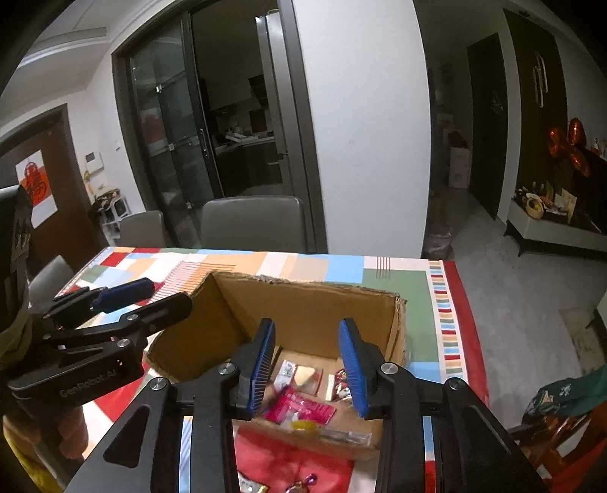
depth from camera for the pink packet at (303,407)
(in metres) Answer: 0.25 metres, roughly.
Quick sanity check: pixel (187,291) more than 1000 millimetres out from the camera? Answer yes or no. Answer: no
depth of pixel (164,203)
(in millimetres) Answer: Depth: 1736 millimetres.
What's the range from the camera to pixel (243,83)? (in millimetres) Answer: The camera is 2672 millimetres from pixel (243,83).
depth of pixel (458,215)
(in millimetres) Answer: 2072 millimetres.
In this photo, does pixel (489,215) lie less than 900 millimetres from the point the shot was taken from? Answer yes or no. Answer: no
